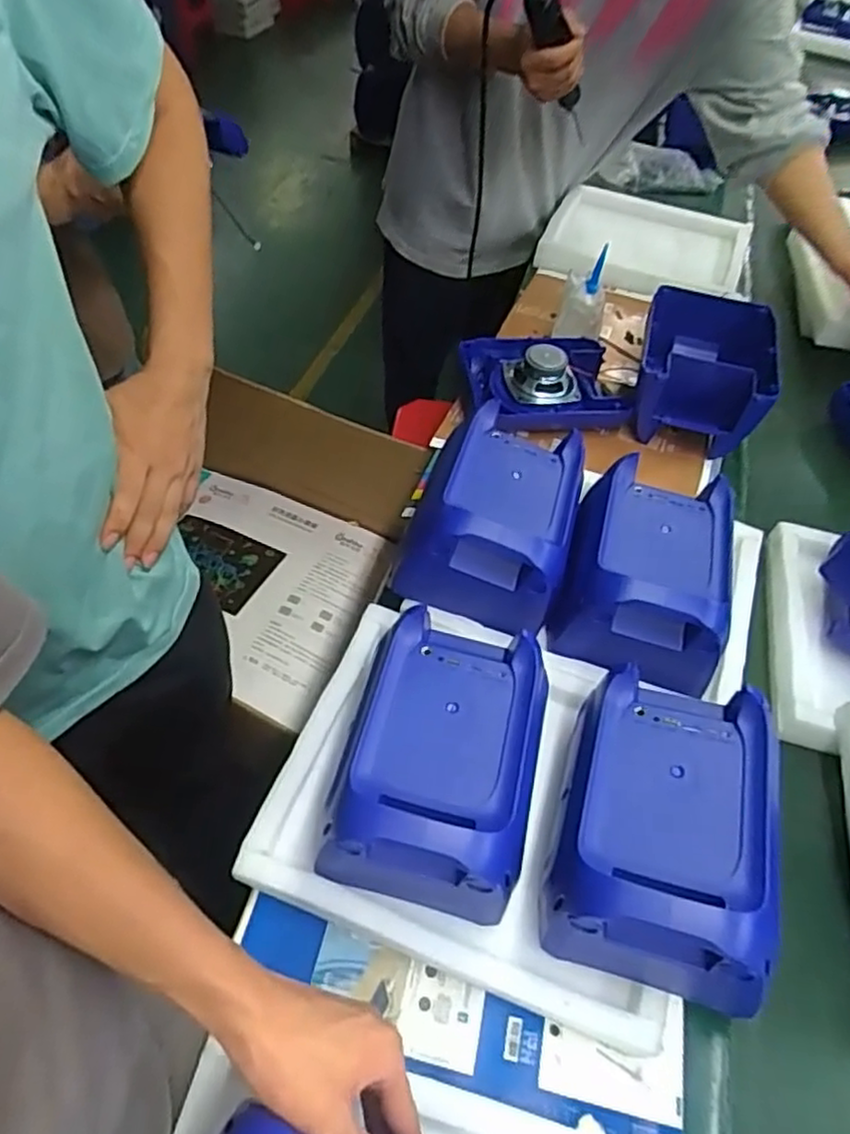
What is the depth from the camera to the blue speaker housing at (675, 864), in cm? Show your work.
Edges: (633, 669), (633, 981)
Real span across the view ≈ 24.6 cm
Apparent span = 981 - 669 = 312 px
Focal length ≈ 690 px
Depth = focal length × real span / apparent span = 690 × 24.6 / 312 = 54.4 cm
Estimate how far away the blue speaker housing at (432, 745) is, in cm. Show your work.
Edges: (521, 636), (442, 913)
Real span across the view ≈ 24.2 cm
Apparent span = √((521 - 442)² + (913 - 636)²) = 288 px
Depth = focal length × real span / apparent span = 690 × 24.2 / 288 = 58.0 cm
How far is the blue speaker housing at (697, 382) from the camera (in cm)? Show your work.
Edges: (707, 294), (708, 459)
Real span across the view ≈ 23.3 cm
Apparent span = √((708 - 707)² + (459 - 294)²) = 165 px
Depth = focal length × real span / apparent span = 690 × 23.3 / 165 = 97.4 cm
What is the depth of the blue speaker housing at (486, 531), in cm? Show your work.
Edges: (494, 402), (425, 605)
Real span across the view ≈ 22.9 cm
Apparent span = √((494 - 425)² + (605 - 402)²) = 214 px
Depth = focal length × real span / apparent span = 690 × 22.9 / 214 = 73.8 cm
